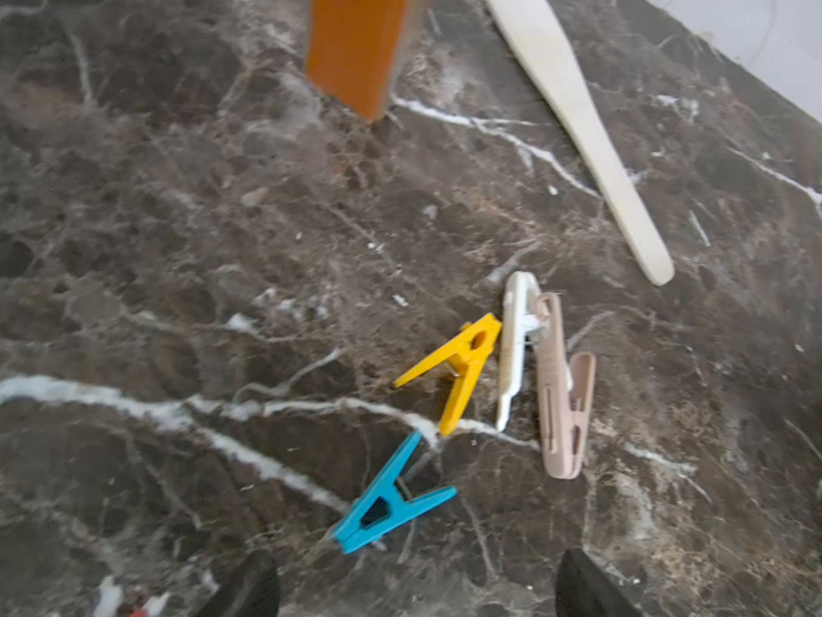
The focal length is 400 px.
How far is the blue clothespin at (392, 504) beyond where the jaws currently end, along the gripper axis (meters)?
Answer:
0.049 m
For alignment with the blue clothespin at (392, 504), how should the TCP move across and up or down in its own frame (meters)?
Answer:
Left by 0.009 m, down by 0.032 m
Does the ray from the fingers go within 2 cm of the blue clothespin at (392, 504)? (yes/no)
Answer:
No
